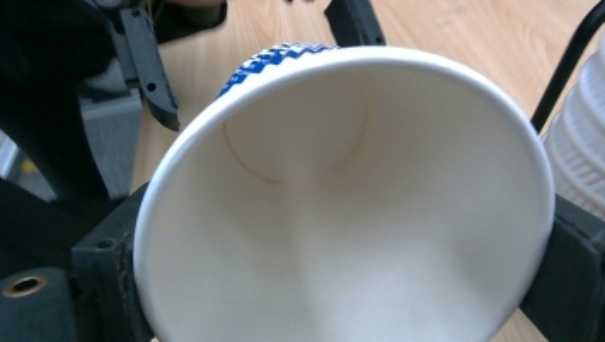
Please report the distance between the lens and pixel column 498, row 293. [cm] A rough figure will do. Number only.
8
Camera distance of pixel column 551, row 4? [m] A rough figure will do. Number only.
0.36
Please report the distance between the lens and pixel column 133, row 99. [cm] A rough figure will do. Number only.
134
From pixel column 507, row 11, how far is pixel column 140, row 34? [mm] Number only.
362
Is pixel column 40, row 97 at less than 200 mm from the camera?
nope
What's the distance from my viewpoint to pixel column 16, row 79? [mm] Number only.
311
